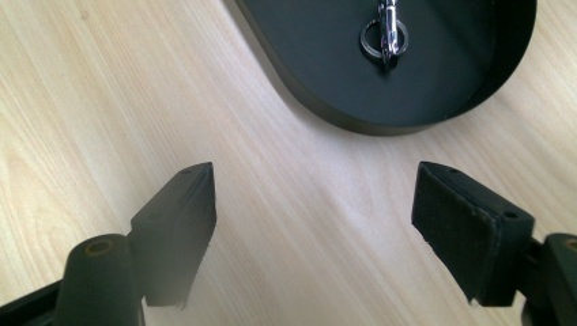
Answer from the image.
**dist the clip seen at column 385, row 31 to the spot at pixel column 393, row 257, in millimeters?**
approx 139 millimeters

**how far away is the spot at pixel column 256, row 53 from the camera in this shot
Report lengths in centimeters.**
Roughly 19 centimeters from the viewpoint.

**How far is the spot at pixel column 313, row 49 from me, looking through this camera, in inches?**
Depth: 7 inches.

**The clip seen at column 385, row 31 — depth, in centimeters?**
It's roughly 18 centimeters from the lens.

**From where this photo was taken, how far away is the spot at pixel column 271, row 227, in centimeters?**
Looks like 18 centimeters.

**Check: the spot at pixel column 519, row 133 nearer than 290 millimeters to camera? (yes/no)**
yes

